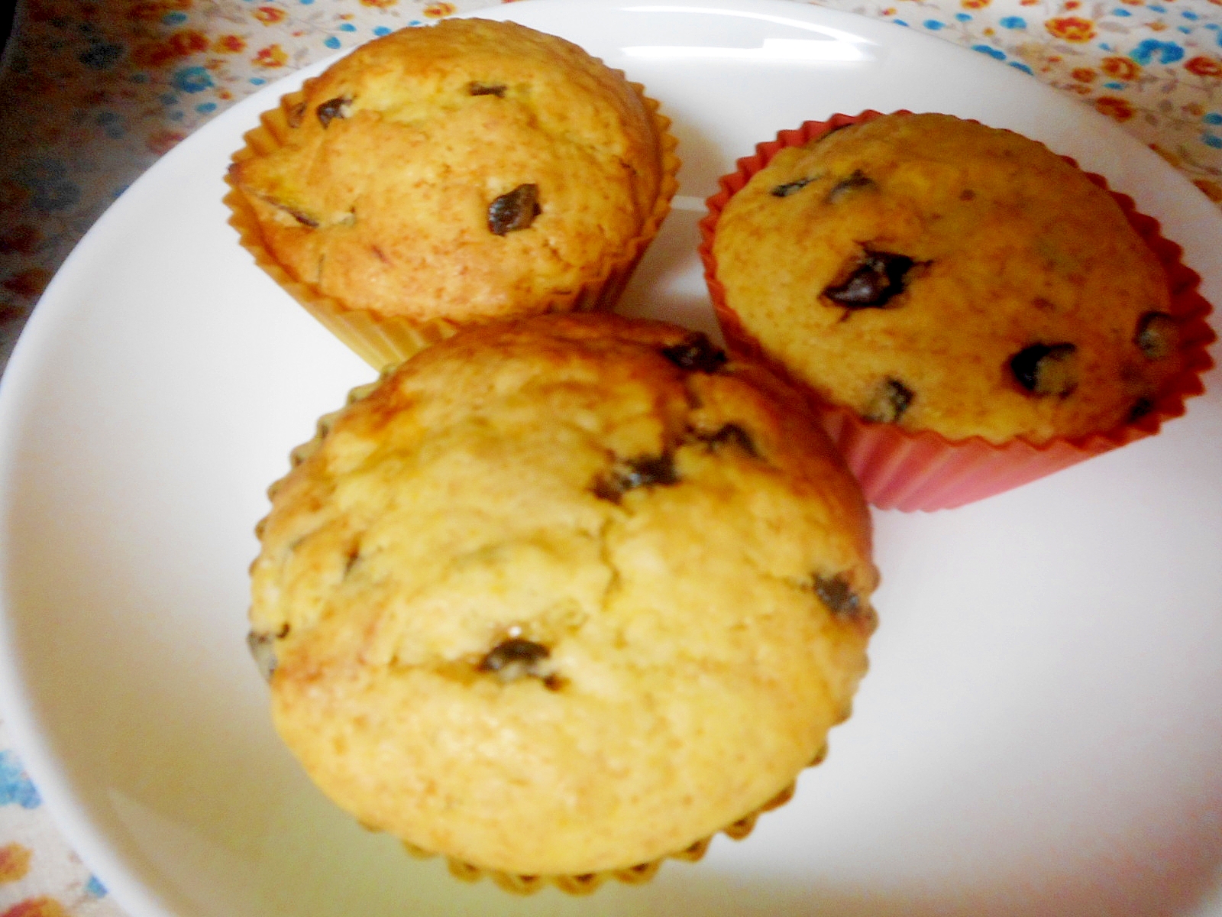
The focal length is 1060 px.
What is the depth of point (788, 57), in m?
0.204
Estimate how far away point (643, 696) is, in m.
0.115
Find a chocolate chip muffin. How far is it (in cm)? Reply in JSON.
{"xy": [564, 598], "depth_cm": 11.6}
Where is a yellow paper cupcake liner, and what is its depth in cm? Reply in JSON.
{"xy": [407, 330], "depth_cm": 15.6}
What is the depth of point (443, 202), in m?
0.153
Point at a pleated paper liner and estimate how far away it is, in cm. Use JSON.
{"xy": [930, 452], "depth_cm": 14.3}
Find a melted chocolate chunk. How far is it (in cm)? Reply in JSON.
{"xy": [871, 281], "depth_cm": 14.3}
